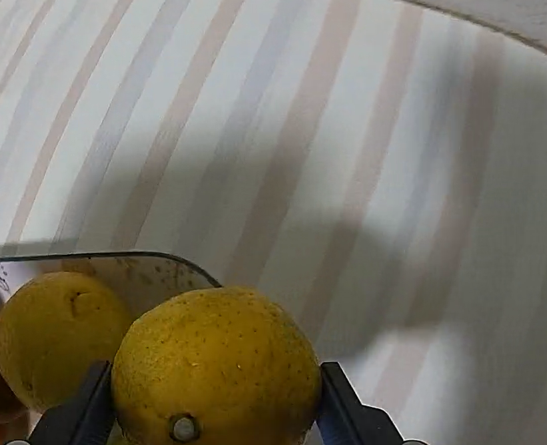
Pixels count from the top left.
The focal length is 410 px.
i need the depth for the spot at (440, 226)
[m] The spot at (440, 226) is at a depth of 0.172 m.
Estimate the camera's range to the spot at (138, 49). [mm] Seen from the camera, the spot at (138, 49) lies at a depth of 224 mm.
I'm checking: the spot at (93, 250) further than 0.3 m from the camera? No
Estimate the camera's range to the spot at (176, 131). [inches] The spot at (176, 131) has a depth from the camera of 8.1 in.
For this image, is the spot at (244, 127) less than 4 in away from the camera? No
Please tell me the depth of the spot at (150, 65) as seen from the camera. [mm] From the viewpoint of this photo, the spot at (150, 65) is 220 mm away.
